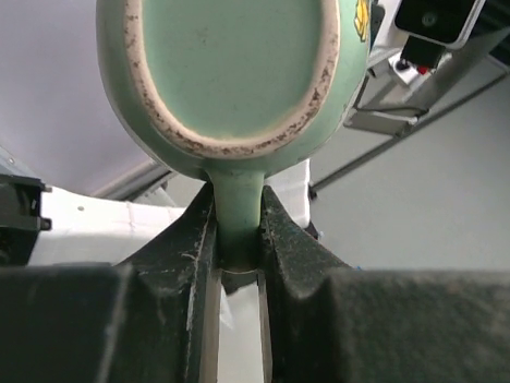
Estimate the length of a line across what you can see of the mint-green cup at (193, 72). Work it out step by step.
Actual span ≈ 6.8 cm
Endpoints: (101, 72), (364, 72)
Apparent span = 364 - 101 = 263 px
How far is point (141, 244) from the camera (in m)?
0.439
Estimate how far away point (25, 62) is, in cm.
59.6
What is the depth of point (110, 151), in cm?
74.9
